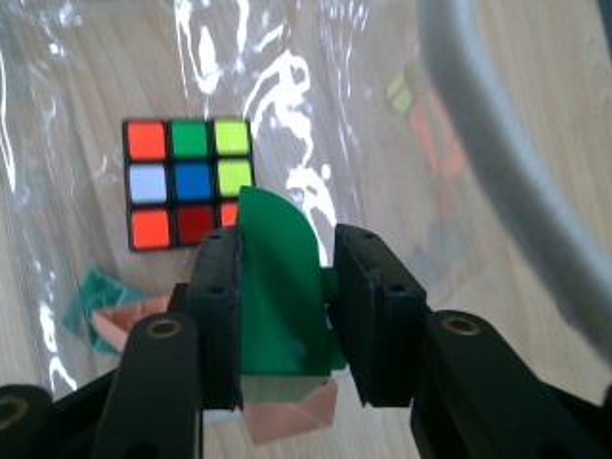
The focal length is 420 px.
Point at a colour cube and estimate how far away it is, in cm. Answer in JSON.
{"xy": [190, 180], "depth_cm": 17.7}
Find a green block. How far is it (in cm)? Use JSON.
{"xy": [280, 287], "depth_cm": 9.4}
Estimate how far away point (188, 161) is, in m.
0.177
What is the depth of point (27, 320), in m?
0.209
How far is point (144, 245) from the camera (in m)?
0.171
